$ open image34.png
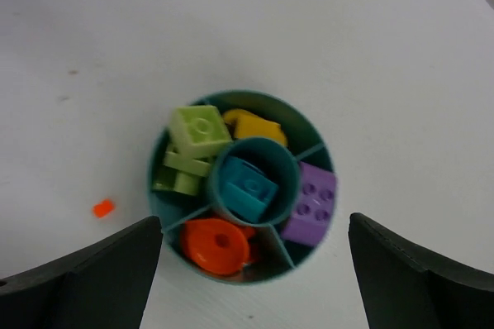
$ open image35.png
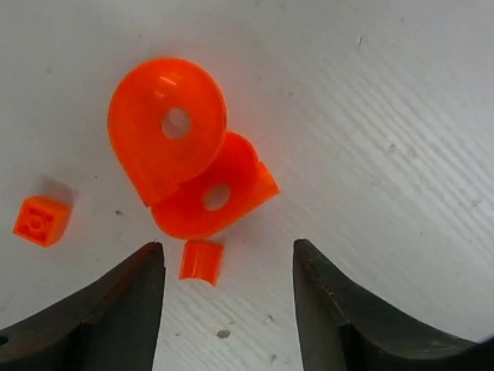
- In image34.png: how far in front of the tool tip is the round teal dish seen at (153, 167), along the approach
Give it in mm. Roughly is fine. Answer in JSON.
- {"result_mm": 74}
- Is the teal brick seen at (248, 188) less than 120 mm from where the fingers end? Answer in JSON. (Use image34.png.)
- {"result": true}
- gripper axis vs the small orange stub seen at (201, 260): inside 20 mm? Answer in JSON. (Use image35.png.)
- {"result": false}
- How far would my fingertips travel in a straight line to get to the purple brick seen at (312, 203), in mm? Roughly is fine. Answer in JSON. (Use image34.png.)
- {"result_mm": 103}
